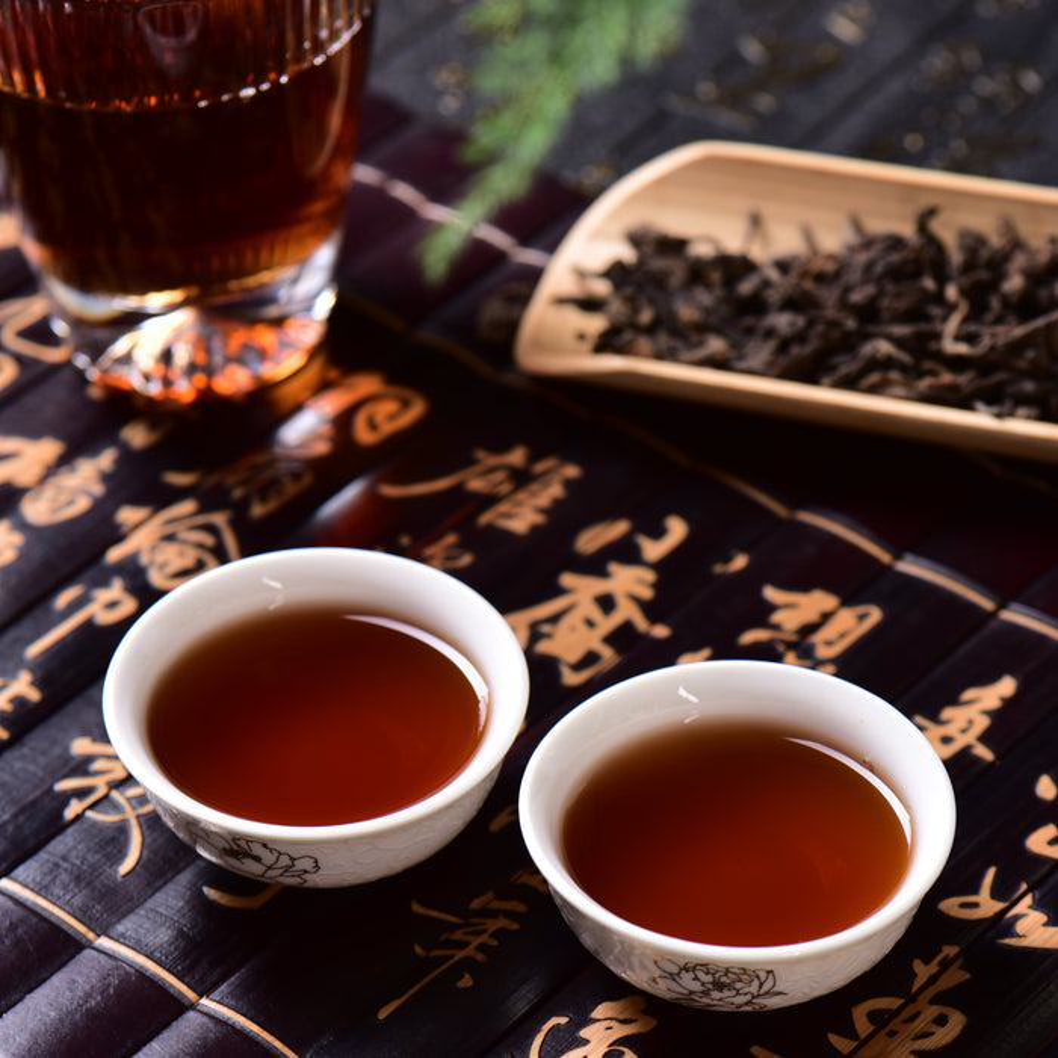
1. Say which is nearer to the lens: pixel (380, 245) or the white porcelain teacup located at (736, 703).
the white porcelain teacup located at (736, 703)
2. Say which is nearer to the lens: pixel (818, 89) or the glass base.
the glass base
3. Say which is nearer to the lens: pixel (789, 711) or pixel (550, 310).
pixel (789, 711)
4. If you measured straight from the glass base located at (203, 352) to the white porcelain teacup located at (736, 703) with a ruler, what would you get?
about 0.152 metres
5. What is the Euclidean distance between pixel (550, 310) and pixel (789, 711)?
about 0.135 metres
